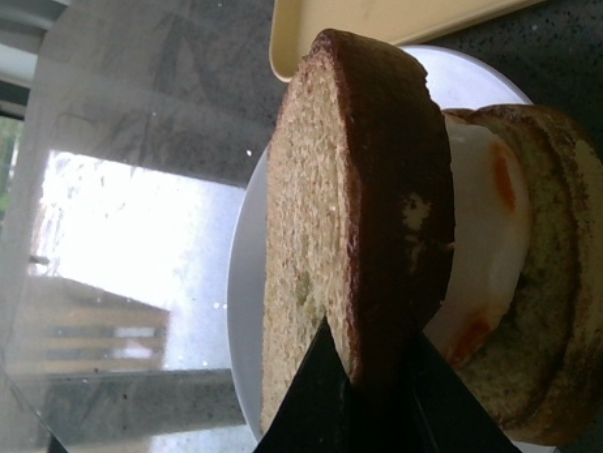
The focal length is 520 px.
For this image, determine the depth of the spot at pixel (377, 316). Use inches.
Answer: 3.0 inches
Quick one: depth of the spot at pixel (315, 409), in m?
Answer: 0.071 metres
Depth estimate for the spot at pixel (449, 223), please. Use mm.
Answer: 85 millimetres
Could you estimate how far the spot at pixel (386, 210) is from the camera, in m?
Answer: 0.079 metres
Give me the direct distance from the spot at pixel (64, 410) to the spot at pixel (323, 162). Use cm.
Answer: 60.8 centimetres
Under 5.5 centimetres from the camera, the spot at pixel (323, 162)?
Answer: No
